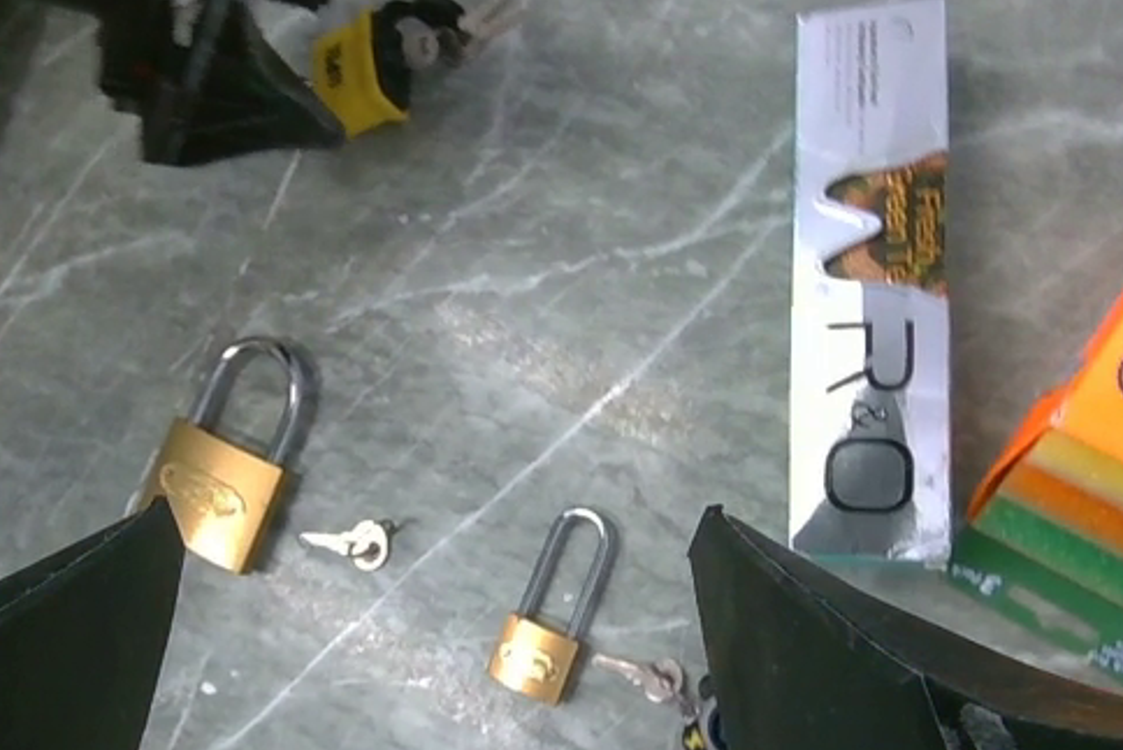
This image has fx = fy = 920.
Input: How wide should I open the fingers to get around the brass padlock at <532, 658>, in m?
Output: approximately 0.026m
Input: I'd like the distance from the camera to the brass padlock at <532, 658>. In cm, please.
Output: approximately 34.2cm
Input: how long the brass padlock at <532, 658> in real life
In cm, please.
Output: approximately 7.4cm
